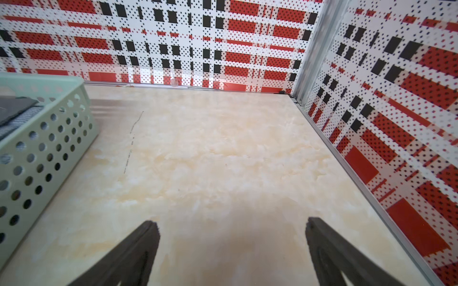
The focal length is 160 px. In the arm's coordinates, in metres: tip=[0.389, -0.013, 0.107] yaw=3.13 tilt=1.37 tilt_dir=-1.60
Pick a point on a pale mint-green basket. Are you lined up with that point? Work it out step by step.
Pale mint-green basket: pixel (42, 150)
Going straight down, the gripper lands at: (220, 280)
Offset right in the picture ~ -0.201 m
Offset up in the picture ~ 0.086 m
Picture right, in the arm's axes = (cos(yaw), sin(yaw)) = (cos(3.13), sin(3.13)) = (-1.000, 0.012)
Picture up, in the arm's axes = (-sin(yaw), cos(yaw)) = (-0.012, -1.000)
Move = offset right * picture right + offset up * picture up = -0.201 * (-1.000, 0.012) + 0.086 * (-0.012, -1.000) = (0.200, -0.088) m
Target = tip + move = (0.389, -0.013) + (0.200, -0.088) = (0.589, -0.101) m
Length of the move = sqrt(0.200**2 + (-0.088)**2) = 0.219 m
Lined up (within 0.02 m)? 0.219 >= 0.02, so no
